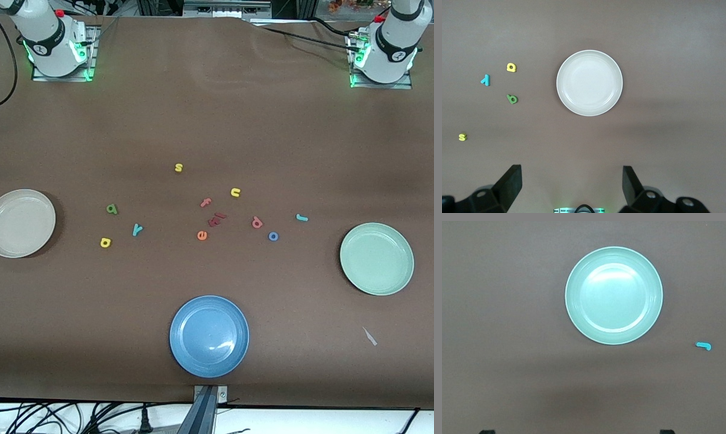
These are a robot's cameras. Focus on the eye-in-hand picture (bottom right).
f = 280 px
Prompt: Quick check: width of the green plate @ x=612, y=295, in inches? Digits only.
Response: 7.8

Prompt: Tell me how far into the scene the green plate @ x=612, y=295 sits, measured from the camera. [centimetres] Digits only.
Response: 57.6

